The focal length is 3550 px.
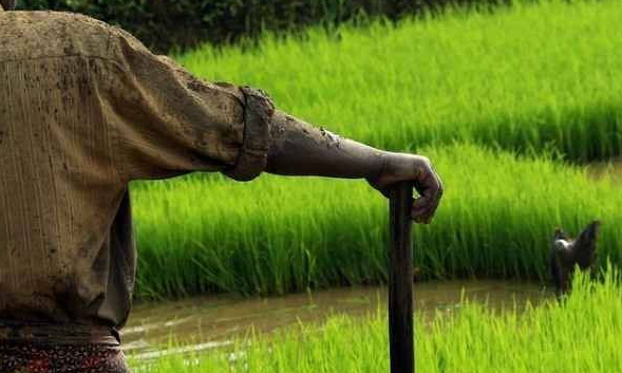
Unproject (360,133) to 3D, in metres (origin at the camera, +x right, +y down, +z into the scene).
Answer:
(0.18, -0.19, 12.68)

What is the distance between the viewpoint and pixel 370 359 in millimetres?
7929

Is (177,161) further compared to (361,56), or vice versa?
(361,56)

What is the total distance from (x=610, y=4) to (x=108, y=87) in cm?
1214

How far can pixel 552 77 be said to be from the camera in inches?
549

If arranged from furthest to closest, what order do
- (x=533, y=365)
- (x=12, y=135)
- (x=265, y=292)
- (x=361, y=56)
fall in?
(x=361, y=56) → (x=265, y=292) → (x=533, y=365) → (x=12, y=135)

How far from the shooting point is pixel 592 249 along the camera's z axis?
964 centimetres

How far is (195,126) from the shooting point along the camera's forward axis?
4552 millimetres

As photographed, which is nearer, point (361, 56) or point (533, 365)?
point (533, 365)

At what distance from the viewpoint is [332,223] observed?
11077 millimetres

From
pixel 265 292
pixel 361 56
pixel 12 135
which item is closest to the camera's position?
pixel 12 135

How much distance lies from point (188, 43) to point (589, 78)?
374cm

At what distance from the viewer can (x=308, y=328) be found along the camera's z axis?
29.7ft

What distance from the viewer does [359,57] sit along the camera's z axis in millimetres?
15076

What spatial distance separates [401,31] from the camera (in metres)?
16.0

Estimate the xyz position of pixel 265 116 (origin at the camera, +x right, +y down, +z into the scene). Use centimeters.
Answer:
(-6, -9, 460)

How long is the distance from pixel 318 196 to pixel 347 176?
6.52 metres

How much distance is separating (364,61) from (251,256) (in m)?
3.96

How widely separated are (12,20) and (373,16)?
13.0m

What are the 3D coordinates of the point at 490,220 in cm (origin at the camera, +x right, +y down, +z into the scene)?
(55, 10, 1094)

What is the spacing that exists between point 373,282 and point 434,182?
6.04m

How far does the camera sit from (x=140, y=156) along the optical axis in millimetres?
4540
